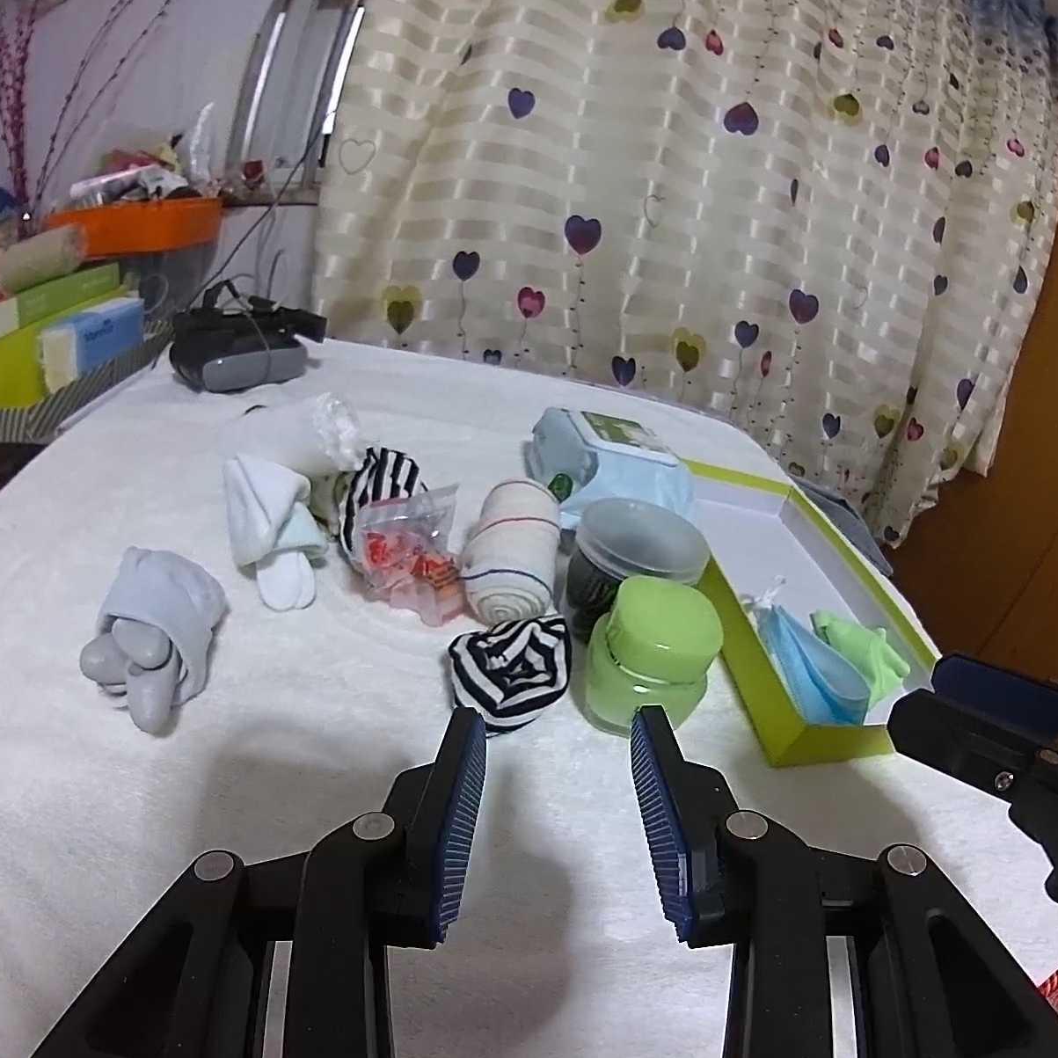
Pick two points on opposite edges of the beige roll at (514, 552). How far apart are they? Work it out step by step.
Real size ≈ 4.9 cm
Opposite edges: (460, 552), (557, 552)
Size in the image = 557 − 460 = 97 px
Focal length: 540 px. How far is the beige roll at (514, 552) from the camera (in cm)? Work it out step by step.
Distance from the camera = focal length × real size / size in the image = 540 × 4.9 / 97 = 27.3 cm
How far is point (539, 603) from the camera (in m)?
0.262
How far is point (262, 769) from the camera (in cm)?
18.0
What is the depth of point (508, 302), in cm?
74.2
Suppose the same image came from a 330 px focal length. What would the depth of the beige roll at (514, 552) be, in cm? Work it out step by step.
Distance from the camera = focal length × real size / size in the image = 330 × 4.9 / 97 = 16.7 cm
